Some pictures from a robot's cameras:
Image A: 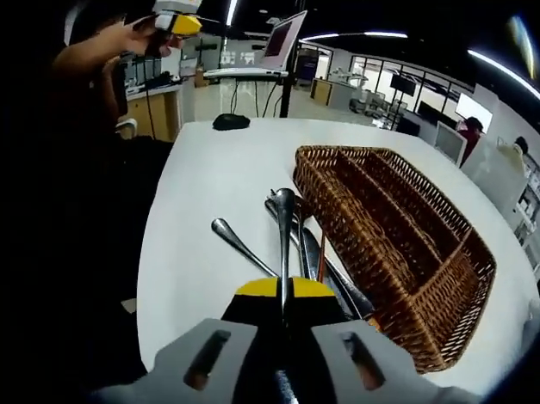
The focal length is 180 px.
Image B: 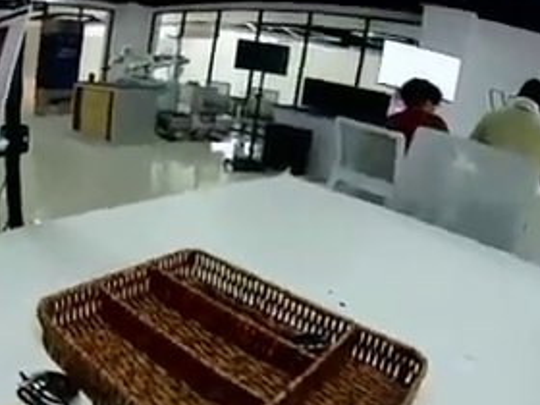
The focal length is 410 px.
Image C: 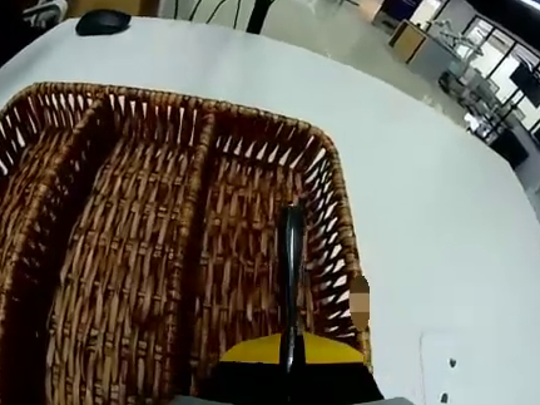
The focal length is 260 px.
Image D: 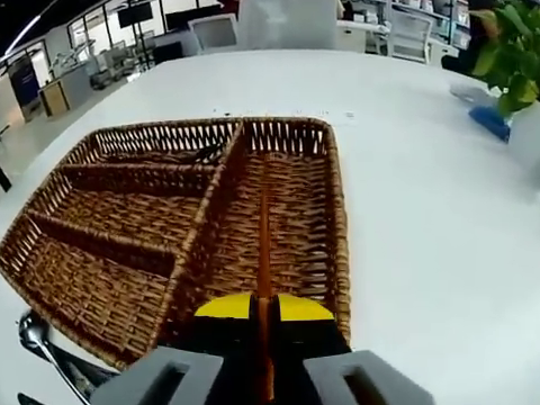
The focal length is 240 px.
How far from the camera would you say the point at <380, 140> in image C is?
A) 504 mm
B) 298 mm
B) 298 mm

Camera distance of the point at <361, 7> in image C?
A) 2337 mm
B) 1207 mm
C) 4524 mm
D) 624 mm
C) 4524 mm

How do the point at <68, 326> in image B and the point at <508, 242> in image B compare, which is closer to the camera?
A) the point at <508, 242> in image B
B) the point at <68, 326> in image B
B) the point at <68, 326> in image B

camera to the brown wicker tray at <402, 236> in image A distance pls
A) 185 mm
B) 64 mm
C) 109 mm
A) 185 mm

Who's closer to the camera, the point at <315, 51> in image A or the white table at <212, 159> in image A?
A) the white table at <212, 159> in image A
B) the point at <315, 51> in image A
A) the white table at <212, 159> in image A

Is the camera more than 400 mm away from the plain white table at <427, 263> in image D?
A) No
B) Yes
A) No

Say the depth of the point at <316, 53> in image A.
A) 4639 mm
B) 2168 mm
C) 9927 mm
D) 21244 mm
A) 4639 mm

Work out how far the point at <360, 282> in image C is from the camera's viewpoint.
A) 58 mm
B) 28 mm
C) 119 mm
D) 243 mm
C) 119 mm

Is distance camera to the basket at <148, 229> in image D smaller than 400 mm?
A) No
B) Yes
B) Yes

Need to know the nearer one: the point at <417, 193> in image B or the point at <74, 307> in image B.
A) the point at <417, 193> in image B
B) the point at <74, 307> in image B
B) the point at <74, 307> in image B

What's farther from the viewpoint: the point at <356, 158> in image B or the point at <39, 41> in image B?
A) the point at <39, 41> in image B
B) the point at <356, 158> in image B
A) the point at <39, 41> in image B

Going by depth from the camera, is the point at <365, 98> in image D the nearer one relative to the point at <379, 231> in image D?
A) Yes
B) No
B) No

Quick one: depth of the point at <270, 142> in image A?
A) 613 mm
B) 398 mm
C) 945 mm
B) 398 mm

